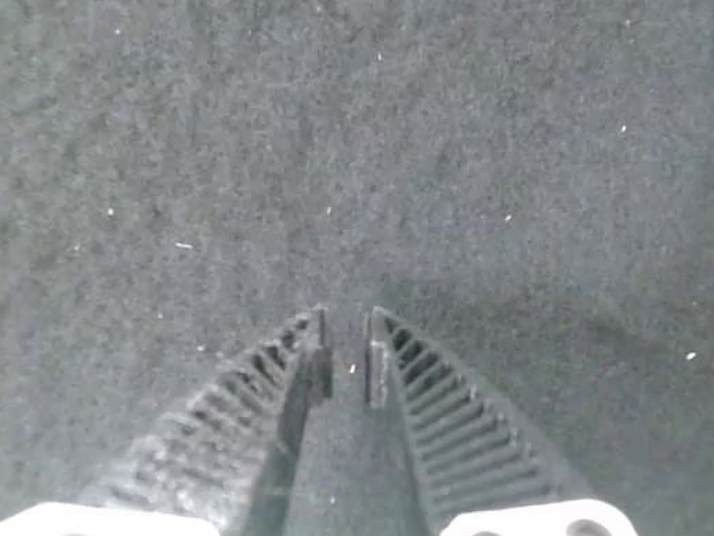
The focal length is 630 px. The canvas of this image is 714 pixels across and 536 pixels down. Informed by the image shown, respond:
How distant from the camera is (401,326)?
115 millimetres

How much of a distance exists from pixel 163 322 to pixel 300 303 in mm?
31

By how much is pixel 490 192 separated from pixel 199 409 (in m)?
0.075

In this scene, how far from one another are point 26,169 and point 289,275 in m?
0.066

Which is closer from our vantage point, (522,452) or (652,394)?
(522,452)

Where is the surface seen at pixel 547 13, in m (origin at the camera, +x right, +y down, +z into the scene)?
(0.042, -0.056, 0.135)

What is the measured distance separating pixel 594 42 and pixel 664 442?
8.6 cm

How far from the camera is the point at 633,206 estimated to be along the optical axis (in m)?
0.131

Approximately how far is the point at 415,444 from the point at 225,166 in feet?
0.257

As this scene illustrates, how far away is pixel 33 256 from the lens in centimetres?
14.5

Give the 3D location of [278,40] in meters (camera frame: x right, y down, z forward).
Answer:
(-0.018, -0.051, 0.140)

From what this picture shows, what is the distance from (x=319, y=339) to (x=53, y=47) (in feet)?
0.311

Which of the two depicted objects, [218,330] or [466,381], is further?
[218,330]

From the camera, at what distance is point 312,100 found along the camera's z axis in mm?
139

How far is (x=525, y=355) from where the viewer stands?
0.132 m

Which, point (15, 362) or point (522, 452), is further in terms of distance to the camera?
point (15, 362)

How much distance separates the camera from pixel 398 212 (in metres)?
0.136

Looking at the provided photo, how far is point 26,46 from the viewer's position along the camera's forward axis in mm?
146

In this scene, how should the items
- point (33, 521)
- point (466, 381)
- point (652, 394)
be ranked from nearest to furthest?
1. point (33, 521)
2. point (466, 381)
3. point (652, 394)

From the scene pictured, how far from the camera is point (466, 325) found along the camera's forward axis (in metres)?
0.134

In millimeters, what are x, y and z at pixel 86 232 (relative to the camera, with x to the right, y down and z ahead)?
(-61, -8, 144)

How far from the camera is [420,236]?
0.136 m

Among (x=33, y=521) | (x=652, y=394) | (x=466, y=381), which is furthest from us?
(x=652, y=394)
